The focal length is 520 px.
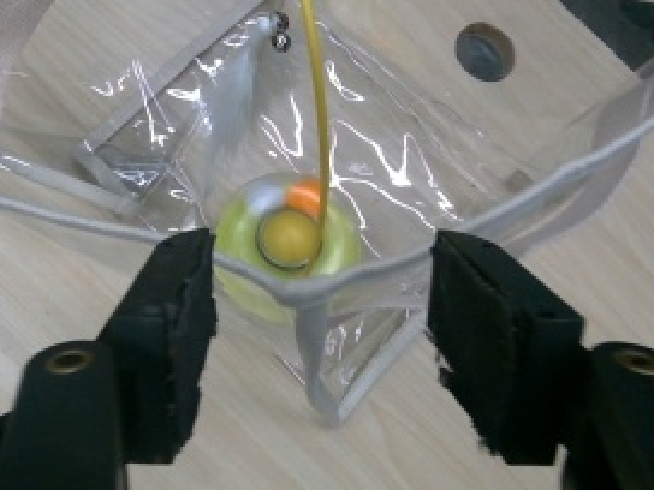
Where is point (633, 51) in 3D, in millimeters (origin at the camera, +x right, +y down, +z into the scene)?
(700, -446, 1258)

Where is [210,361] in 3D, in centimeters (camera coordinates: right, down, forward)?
(-7.5, 7.5, 33.0)

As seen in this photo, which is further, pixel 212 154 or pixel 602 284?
pixel 602 284

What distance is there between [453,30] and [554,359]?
39.0cm

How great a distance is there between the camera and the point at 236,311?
1.112 ft

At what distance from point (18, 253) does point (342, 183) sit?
21.9 cm

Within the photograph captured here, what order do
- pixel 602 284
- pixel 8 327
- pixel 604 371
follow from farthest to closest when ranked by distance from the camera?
pixel 602 284
pixel 8 327
pixel 604 371

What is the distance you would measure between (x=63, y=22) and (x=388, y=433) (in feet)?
1.162

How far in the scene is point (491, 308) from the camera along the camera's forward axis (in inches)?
3.16

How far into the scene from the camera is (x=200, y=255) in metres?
0.088

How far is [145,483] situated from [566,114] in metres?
0.402

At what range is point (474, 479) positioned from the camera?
359mm

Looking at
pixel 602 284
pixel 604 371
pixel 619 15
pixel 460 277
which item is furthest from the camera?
pixel 619 15

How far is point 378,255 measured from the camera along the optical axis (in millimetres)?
366

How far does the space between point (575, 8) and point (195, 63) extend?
46.26 inches

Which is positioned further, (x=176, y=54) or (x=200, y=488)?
(x=176, y=54)

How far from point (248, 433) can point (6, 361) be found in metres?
0.156

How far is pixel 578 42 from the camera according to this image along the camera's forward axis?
438 mm

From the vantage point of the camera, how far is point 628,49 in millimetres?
1257

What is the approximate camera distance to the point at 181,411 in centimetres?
7.6

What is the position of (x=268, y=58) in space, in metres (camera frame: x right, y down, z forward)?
(-0.043, -0.134, 0.370)

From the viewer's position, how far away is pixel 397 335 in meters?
0.355

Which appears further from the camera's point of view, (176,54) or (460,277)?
(176,54)
